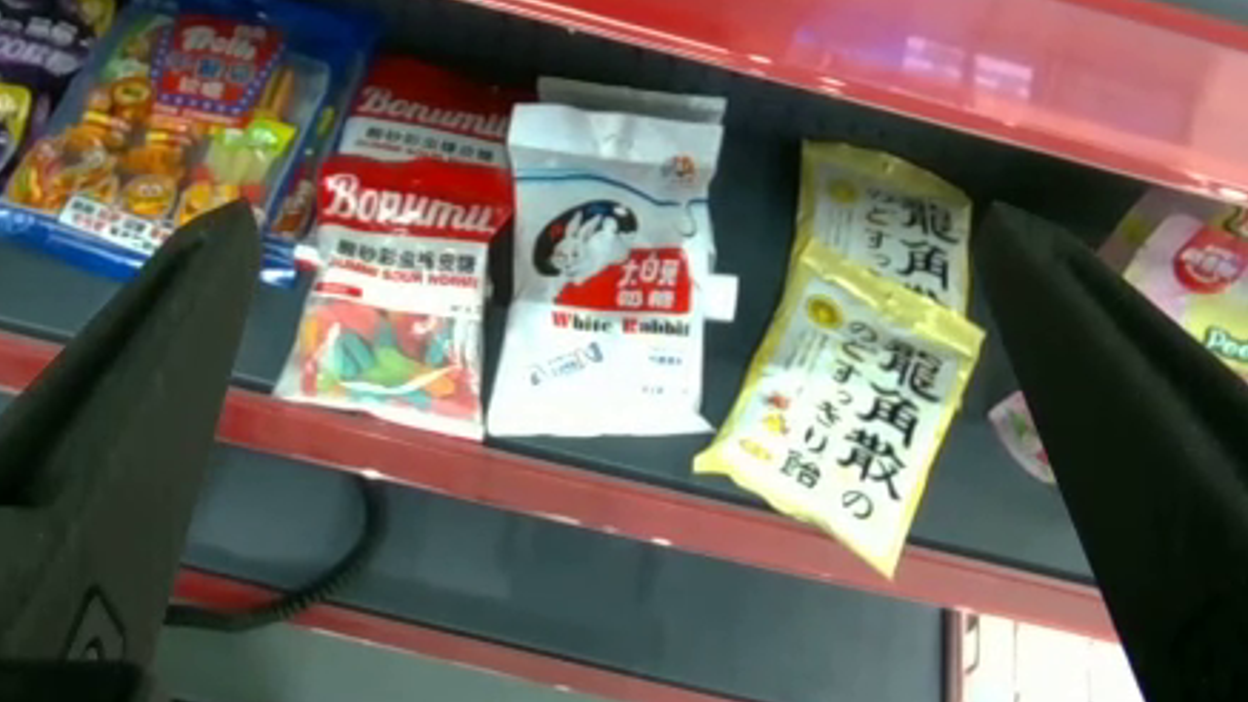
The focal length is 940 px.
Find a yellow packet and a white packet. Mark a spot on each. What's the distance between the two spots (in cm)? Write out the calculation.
Yellow packet: at (866, 360), depth ~ 62.1 cm
White packet: at (598, 378), depth ~ 58.2 cm
Offset in the image plane ~ 18.1 cm
Depth offset = 62.1 - 58.2 = 3.9 cm
Straight-line distance = sqrt(offset in the image plane**2 + depth offset**2) = sqrt(18.1**2 + 3.9**2) = 18.5 cm
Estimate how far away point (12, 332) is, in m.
0.562
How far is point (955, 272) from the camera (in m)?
0.670
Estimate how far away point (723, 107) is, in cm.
69.2
